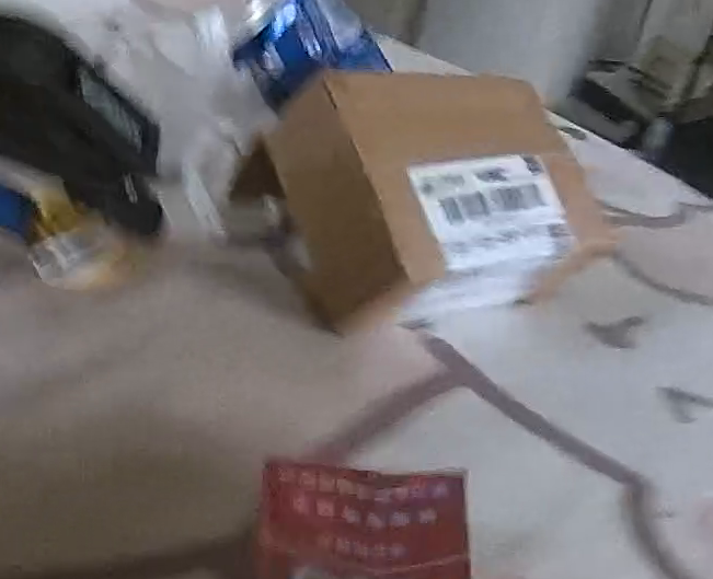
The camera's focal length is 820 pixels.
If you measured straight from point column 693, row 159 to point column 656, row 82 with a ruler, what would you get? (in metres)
The Euclidean distance from point column 693, row 159 to point column 656, row 82 measures 0.429 m.
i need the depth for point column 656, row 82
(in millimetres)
The estimated depth of point column 656, row 82 from the camera is 2368 mm.
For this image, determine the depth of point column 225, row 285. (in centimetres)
The estimated depth of point column 225, row 285 from the camera is 32.3 cm.
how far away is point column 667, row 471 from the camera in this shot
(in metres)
Seen from the camera, point column 667, row 471 lies at a depth of 0.287 m.
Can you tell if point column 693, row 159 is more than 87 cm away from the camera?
Yes.
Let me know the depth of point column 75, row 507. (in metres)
Point column 75, row 507 is at a depth of 0.214 m.
